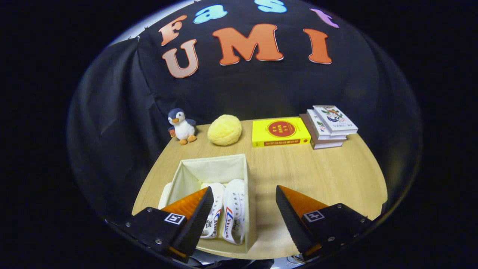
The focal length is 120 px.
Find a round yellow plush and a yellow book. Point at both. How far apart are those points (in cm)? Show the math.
Round yellow plush: pixel (224, 129), depth ≈ 53.0 cm
Yellow book: pixel (280, 131), depth ≈ 54.8 cm
Offset in the image plane ≈ 25.1 cm
Depth offset = 54.8 - 53.0 = 1.8 cm
Distance = √(offset in the image plane² + depth offset²) = √(25.1² + 1.8²) = 25.2 cm
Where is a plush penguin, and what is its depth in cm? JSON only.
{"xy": [182, 126], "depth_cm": 61.4}
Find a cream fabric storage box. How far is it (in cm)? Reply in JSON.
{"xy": [209, 168], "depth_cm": 32.6}
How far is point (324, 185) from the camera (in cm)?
32.3
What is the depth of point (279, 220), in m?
0.27
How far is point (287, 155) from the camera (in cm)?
47.0
